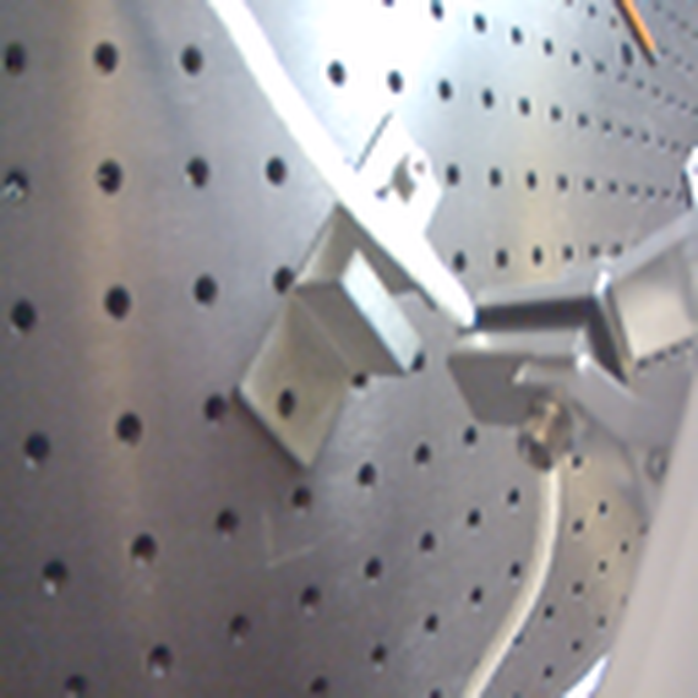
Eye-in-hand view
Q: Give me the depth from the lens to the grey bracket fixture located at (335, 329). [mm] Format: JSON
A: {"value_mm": 169}
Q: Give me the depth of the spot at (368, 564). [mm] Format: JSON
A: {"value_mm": 198}
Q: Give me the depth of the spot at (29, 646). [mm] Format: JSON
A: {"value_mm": 125}
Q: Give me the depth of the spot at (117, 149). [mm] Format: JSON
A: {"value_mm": 139}
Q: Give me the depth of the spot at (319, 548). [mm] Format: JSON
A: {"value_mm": 178}
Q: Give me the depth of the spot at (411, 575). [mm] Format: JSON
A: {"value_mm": 201}
